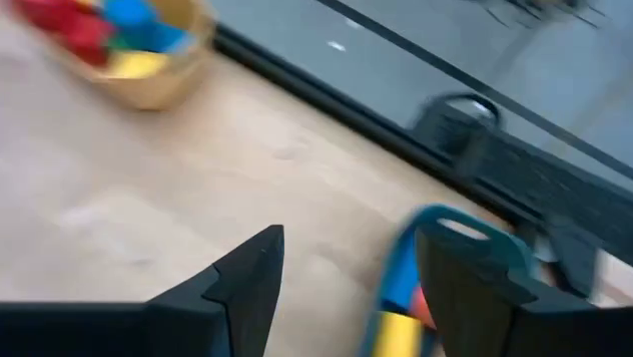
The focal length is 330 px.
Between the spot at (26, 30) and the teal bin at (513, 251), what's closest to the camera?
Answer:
teal bin at (513, 251)
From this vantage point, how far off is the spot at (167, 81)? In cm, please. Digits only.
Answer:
26.4
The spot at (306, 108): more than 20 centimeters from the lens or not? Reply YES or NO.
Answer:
YES.
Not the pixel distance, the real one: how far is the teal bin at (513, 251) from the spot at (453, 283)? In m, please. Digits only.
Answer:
0.204
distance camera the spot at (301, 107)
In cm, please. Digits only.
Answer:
31.9
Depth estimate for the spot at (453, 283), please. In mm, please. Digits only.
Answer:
80
